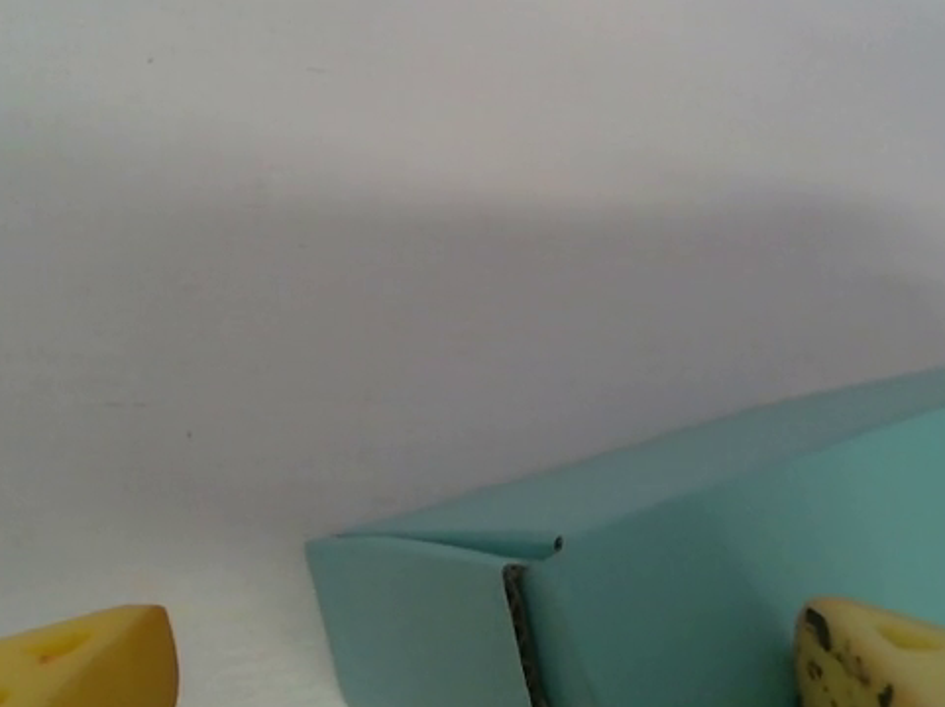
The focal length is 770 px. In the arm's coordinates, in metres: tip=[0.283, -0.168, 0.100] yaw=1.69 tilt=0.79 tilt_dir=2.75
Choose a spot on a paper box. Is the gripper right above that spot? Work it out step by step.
Paper box: pixel (564, 641)
Going straight down, the gripper lands at: (484, 643)
Error right in the picture ≈ 0.002 m
Error up in the picture ≈ 0.002 m
Picture right, in the arm's axes = (cos(yaw), sin(yaw)) = (cos(1.69), sin(1.69)) = (-0.119, 0.993)
Picture up, in the arm's axes = (-sin(yaw), cos(yaw)) = (-0.993, -0.119)
Move = error right × picture right + error up × picture up = 0.002 × (-0.119, 0.993) + 0.002 × (-0.993, -0.119) = (-0.002, 0.002) m
Goal = tip + move = (0.283, -0.168) + (-0.002, 0.002) = (0.281, -0.166) m
Length of the move = √((-0.002)² + 0.002²) = 0.003 m
Lined up (within 0.02 m)? 0.003 < 0.02, so yes
